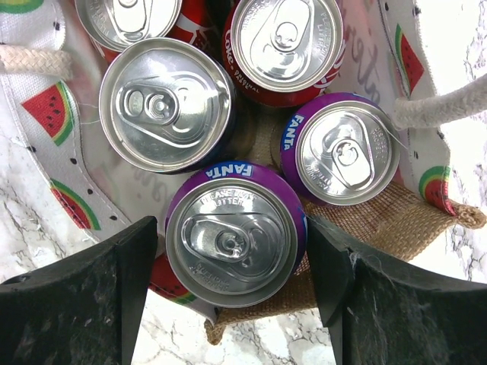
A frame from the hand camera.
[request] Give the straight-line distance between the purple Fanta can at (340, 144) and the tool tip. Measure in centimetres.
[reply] 6.7 cm
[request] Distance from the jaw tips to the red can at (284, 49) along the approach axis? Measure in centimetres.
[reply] 6.0 cm
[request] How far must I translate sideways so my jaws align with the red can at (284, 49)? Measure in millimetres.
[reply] 27 mm to the right
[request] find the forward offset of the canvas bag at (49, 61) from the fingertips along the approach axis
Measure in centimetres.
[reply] 5.3 cm
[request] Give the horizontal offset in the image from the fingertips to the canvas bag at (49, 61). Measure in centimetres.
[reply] 8.4 cm to the left
